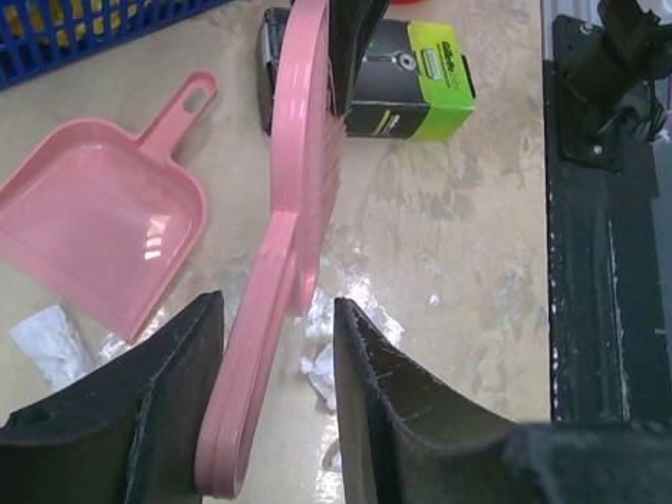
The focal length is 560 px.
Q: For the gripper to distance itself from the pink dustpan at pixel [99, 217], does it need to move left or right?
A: right
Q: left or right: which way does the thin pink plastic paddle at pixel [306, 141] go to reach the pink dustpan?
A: left
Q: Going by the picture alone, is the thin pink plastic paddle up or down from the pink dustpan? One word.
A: up
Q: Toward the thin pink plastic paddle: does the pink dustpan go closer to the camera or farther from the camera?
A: closer
